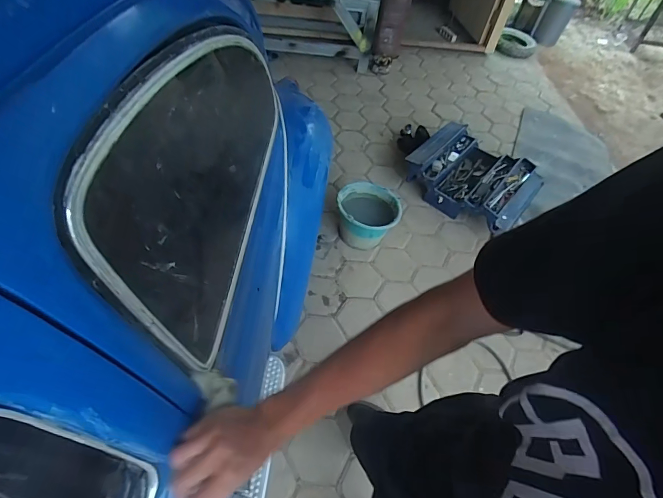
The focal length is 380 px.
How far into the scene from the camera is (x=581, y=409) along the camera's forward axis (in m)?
0.25

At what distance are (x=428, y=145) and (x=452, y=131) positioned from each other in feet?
0.65

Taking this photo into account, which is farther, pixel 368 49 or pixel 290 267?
pixel 368 49

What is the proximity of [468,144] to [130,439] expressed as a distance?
219.8cm

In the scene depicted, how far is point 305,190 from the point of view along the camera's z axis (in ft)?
3.41

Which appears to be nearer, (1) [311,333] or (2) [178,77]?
(2) [178,77]

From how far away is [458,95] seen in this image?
2.62m

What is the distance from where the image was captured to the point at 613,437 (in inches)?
8.92

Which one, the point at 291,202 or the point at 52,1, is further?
the point at 291,202

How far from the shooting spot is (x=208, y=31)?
514 millimetres

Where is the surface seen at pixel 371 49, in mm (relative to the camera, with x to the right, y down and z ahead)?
(271, -1353, 2604)

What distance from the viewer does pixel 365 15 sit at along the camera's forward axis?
2.49 m

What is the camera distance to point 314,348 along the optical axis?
153.2 centimetres

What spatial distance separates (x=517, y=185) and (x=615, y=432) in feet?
6.46

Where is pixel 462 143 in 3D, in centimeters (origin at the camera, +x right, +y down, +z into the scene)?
(72.5, -58.4, 215.0)

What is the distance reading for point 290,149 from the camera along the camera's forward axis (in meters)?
1.03

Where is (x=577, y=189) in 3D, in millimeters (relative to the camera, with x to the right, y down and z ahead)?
(1351, -327, 2154)

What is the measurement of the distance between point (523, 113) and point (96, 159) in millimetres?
2743

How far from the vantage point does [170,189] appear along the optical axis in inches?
16.41

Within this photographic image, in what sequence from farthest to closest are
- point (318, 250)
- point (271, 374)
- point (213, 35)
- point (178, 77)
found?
1. point (318, 250)
2. point (271, 374)
3. point (213, 35)
4. point (178, 77)

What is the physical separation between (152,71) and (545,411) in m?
0.46

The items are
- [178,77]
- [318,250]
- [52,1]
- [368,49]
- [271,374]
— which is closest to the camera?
[52,1]

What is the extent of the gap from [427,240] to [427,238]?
0.01m
